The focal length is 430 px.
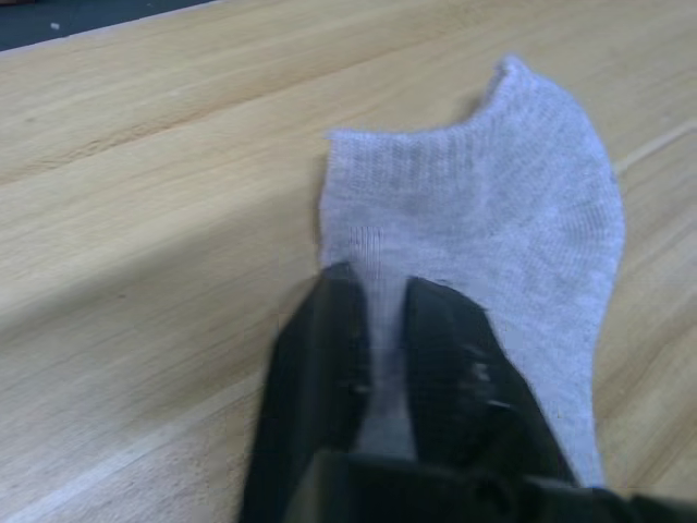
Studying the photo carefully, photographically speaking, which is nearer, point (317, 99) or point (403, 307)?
point (403, 307)

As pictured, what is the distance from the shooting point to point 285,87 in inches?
5.48

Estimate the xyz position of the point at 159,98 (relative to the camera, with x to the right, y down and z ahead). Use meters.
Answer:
(-0.057, -0.049, 0.127)

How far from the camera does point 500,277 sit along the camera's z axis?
0.115m

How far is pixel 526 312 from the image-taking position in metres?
0.114

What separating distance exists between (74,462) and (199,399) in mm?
30

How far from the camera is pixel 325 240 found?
0.108 metres

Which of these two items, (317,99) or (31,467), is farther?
(317,99)

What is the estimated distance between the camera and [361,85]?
0.487 feet

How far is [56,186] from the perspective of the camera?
0.378 feet

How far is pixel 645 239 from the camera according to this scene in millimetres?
159

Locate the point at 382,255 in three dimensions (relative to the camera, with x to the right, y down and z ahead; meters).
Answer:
(0.008, -0.002, 0.105)

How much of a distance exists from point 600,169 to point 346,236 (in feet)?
0.279

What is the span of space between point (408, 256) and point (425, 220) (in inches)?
0.44

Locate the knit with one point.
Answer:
(376,328)

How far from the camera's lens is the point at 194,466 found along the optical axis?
10.2cm

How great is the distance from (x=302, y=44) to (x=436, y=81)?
0.166 ft
